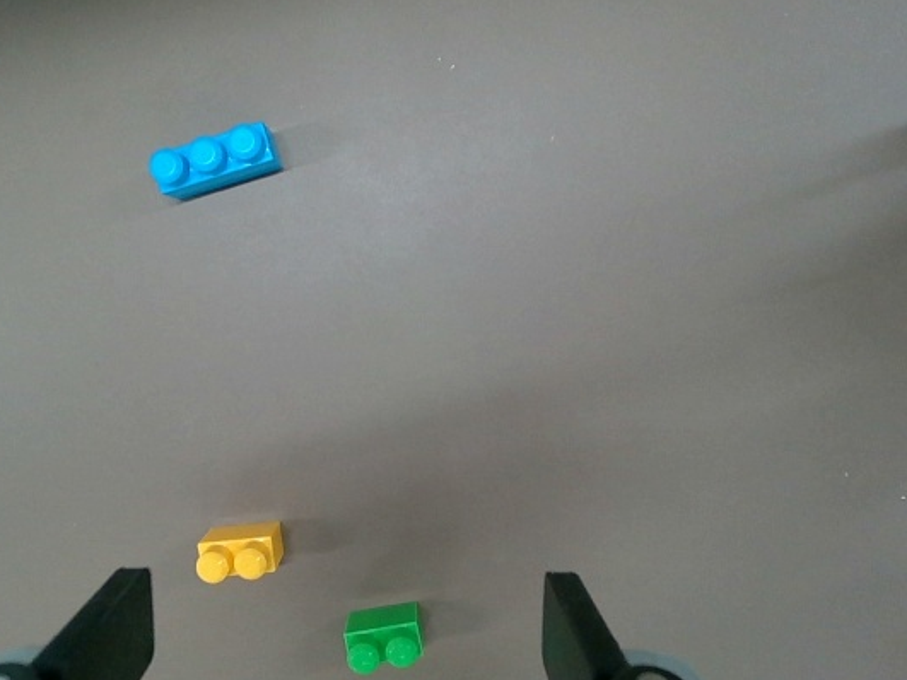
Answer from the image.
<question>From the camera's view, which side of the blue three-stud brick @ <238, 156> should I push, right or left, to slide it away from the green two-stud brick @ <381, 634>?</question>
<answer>right</answer>
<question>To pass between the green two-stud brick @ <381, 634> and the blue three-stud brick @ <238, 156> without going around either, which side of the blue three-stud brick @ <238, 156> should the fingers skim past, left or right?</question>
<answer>right</answer>
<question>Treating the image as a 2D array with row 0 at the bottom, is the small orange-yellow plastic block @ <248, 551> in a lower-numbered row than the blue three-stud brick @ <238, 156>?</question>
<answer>yes</answer>
